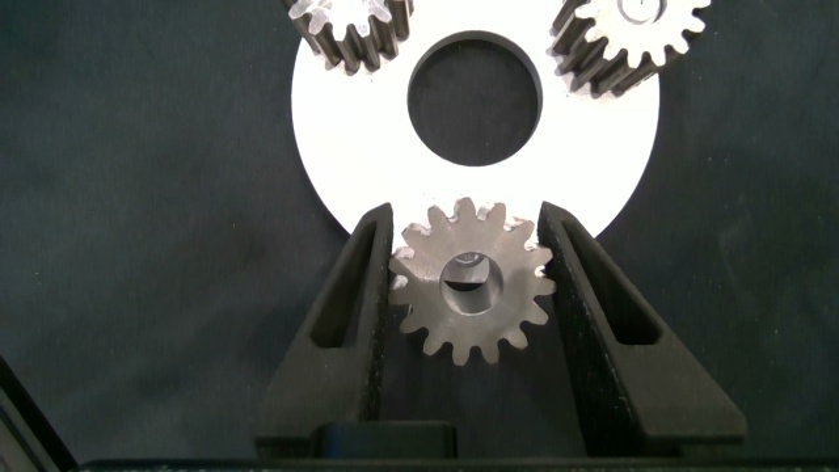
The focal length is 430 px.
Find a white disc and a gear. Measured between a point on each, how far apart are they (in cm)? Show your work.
White disc: at (574, 169), depth: about 15.8 cm
Gear: at (469, 240), depth: about 9.8 cm
Offset across the image: about 5.2 cm
Depth offset = 15.8 - 9.8 = 6.0 cm
Distance = sqrt(offset across the image^2 + depth offset^2) = sqrt(5.2^2 + 6.0^2) = 7.9 cm
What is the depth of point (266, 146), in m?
0.17
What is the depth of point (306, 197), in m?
0.17
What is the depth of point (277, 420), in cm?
6.5
